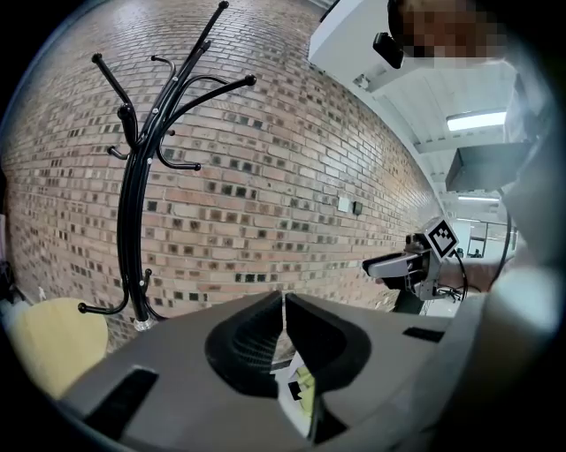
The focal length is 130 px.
> What distance separates the surface at 245,226 from the camera in cm? Answer in JSON.
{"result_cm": 65.1}
> Could you estimate how much farther the surface at 332,181 is from the camera than the surface at 182,257 in cm? Answer in JSON.
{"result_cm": 28.9}
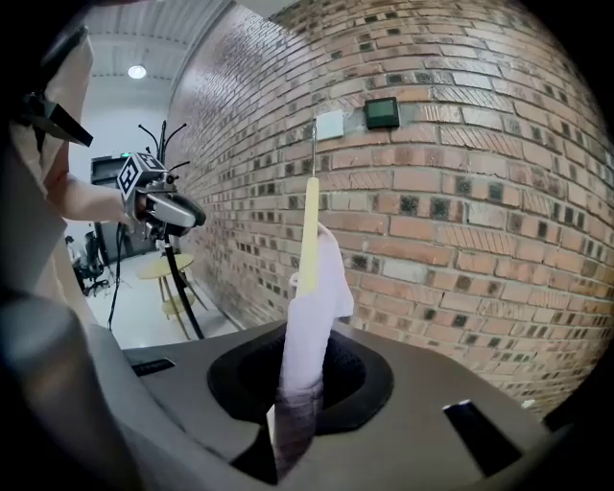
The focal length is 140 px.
> What distance separates the surface at 276,207 from the camera in cm? Answer in JSON.
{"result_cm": 59.7}
